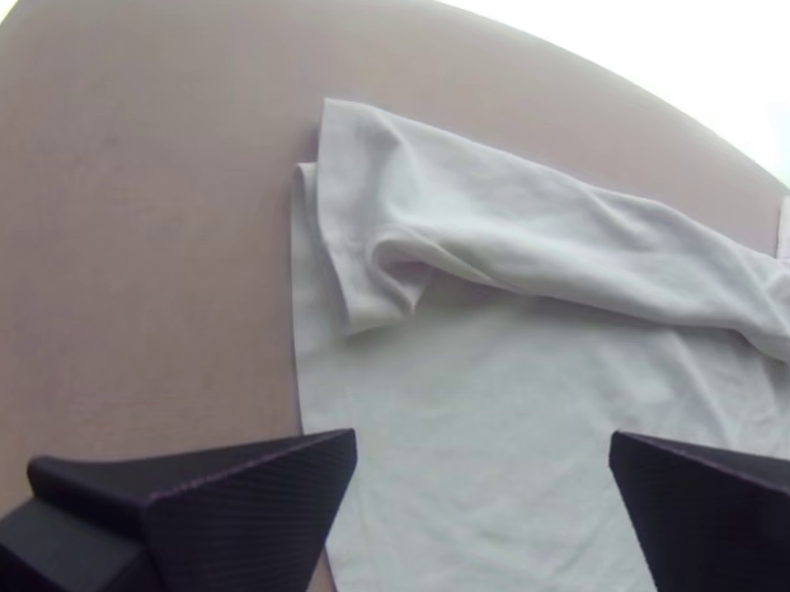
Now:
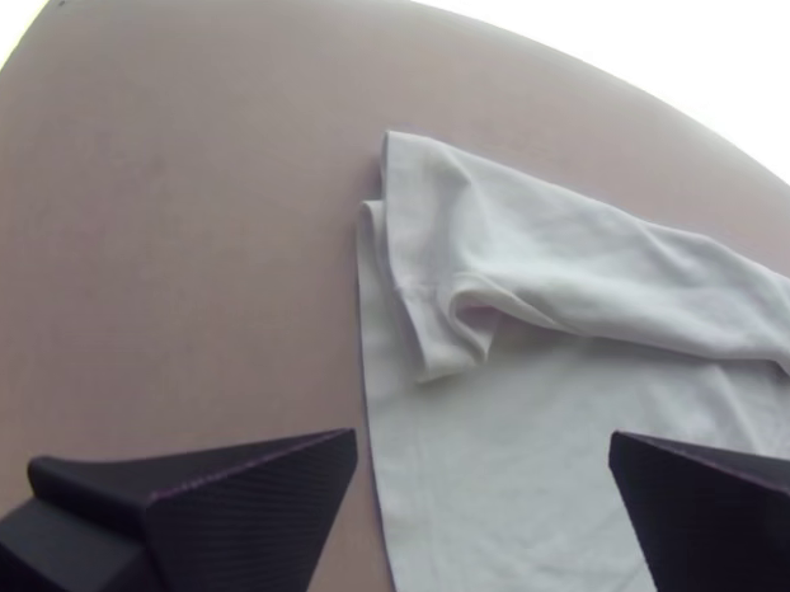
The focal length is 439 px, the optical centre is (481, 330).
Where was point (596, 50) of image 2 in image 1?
[553, 28]
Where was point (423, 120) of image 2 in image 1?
[363, 89]
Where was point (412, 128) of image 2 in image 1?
[351, 97]
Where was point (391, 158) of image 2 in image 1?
[326, 123]
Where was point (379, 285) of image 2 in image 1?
[309, 242]
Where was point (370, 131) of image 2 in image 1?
[310, 102]
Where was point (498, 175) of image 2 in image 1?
[434, 138]
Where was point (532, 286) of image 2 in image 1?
[461, 239]
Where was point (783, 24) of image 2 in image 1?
[745, 1]
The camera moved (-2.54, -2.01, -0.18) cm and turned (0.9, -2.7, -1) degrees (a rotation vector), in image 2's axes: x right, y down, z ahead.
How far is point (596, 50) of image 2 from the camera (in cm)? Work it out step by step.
Same point in image 1: (553, 28)
Lens distortion: too large to triangulate
Estimated depth: about 46.7 cm
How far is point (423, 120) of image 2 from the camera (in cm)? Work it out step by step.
Same point in image 1: (363, 89)
Lens distortion: too large to triangulate
Estimated depth: about 25.7 cm
